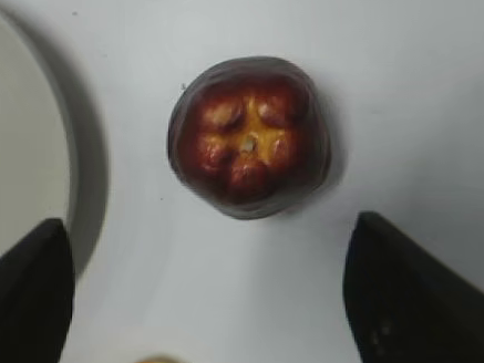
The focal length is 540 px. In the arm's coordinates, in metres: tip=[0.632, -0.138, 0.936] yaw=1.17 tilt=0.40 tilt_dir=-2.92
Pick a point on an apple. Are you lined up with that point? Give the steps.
Apple: pixel (247, 136)
Where the gripper would land: (257, 195)
Gap right in the picture ~ -0.005 m
Gap up in the picture ~ 0.022 m
Picture right, in the arm's axes = (cos(yaw), sin(yaw)) = (cos(1.17), sin(1.17)) = (0.390, 0.921)
Picture up, in the arm's axes = (-sin(yaw), cos(yaw)) = (-0.921, 0.390)
Move = gap right * picture right + gap up * picture up = -0.005 * (0.390, 0.921) + 0.022 * (-0.921, 0.390) = (-0.022, 0.004) m
New position = tip + move = (0.632, -0.138) + (-0.022, 0.004) = (0.610, -0.134) m
Distance to move = sqrt((-0.022)**2 + 0.004**2) = 0.022 m
Lined up (within 0.02 m)? 0.022 >= 0.02, so no
